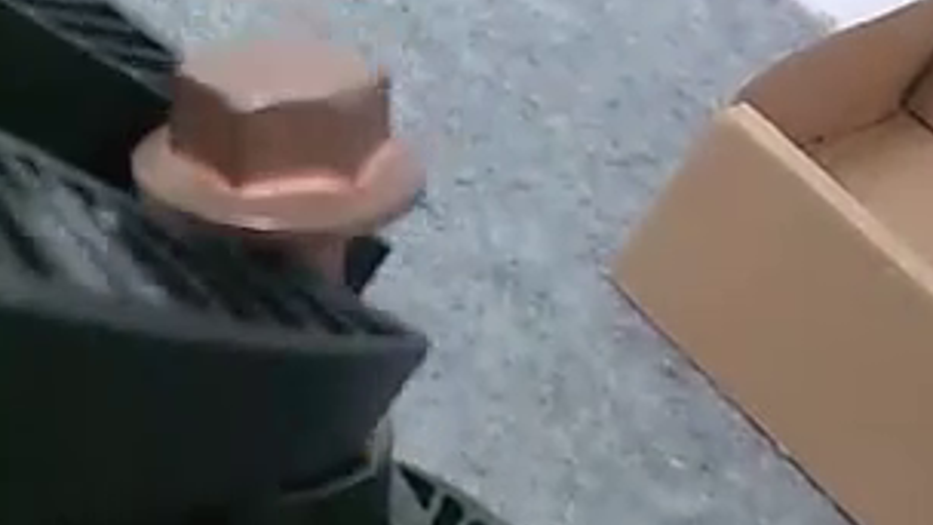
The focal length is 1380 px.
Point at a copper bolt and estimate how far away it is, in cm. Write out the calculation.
Position in the image: (277, 145)
Endpoints: (174, 96), (420, 193)
Span in the image = sqrt((420 - 174)**2 + (193 - 96)**2) = 264 px
Physical span ~ 2.0 cm
Distance from the camera = focal length * physical span / span in the image = 1380 * 2.0 / 264 = 10.5 cm
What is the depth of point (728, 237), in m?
0.358
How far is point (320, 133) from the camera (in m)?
0.101
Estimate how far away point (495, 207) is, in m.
0.392
